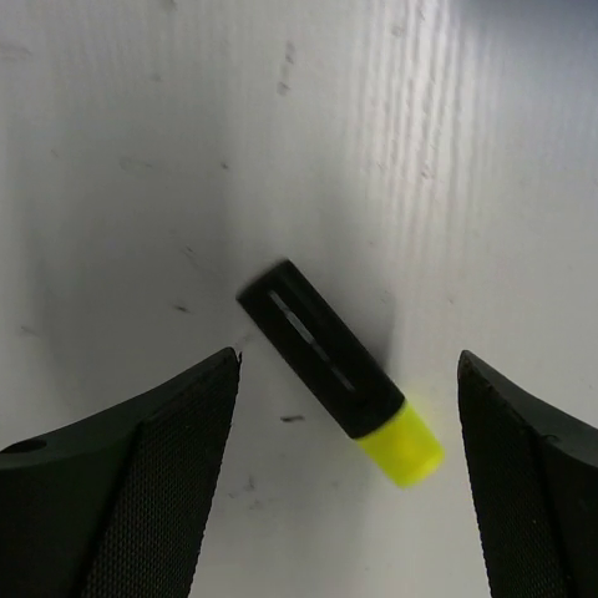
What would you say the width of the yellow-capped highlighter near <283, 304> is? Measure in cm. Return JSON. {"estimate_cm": 2.6}
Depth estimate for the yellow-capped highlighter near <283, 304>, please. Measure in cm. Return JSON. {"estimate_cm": 17.2}
